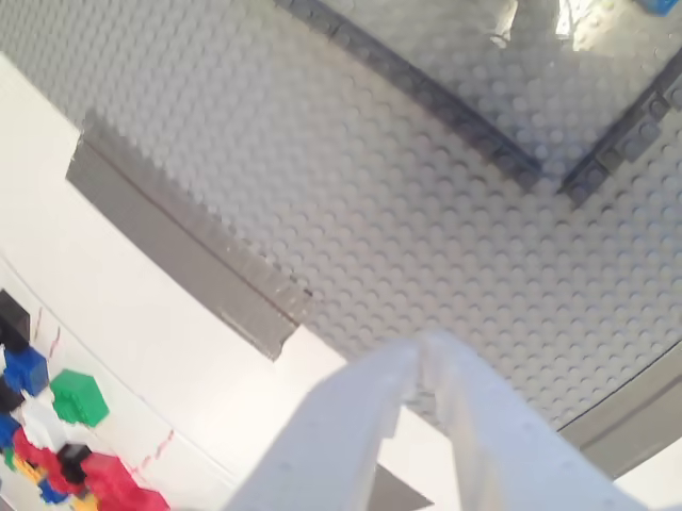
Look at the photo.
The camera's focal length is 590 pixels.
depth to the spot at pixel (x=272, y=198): 0.228m
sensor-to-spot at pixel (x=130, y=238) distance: 0.267m
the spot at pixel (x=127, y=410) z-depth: 0.332m
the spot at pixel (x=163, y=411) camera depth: 0.317m
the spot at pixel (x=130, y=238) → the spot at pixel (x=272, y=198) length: 0.091m
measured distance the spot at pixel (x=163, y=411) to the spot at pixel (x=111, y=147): 0.165m
